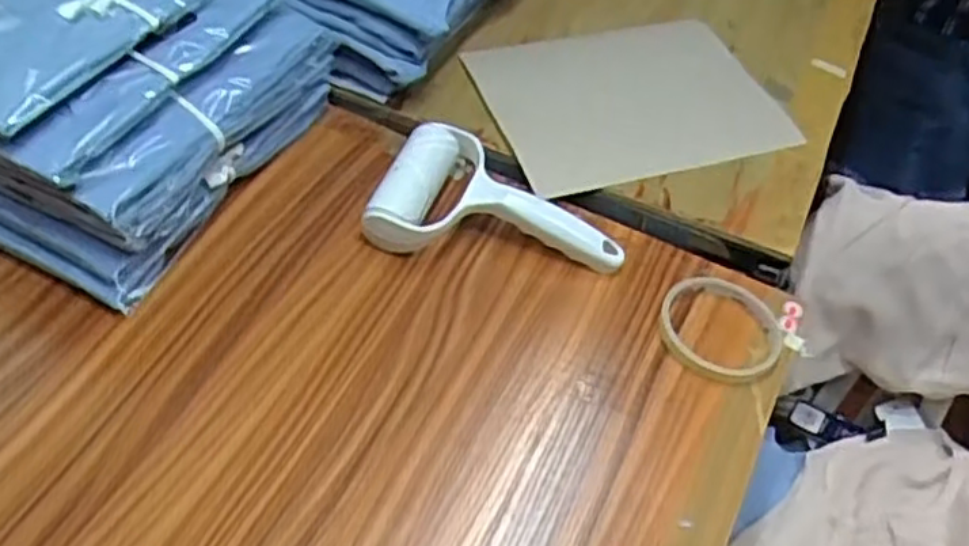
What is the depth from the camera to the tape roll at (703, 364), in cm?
62.2
